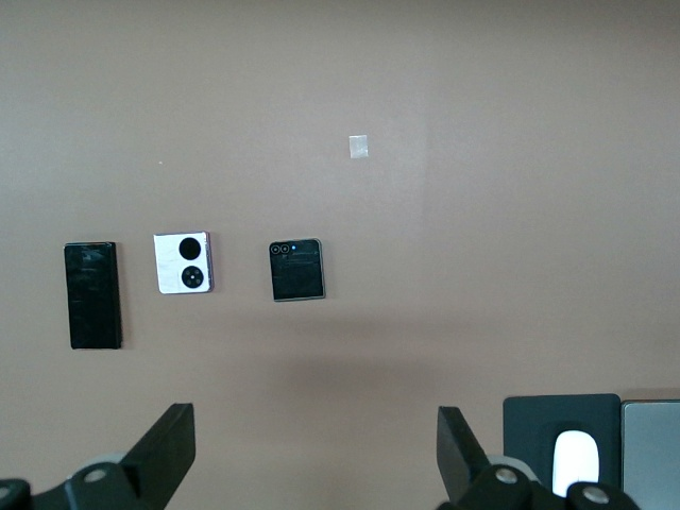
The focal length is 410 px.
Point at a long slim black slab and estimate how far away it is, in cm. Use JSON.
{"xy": [92, 295], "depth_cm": 59.4}
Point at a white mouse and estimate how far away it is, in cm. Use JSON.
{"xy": [574, 461], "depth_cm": 56.9}
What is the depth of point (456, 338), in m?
0.578
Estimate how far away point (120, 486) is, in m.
0.102
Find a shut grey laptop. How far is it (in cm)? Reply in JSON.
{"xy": [650, 446], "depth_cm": 56.7}
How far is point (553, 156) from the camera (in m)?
0.550
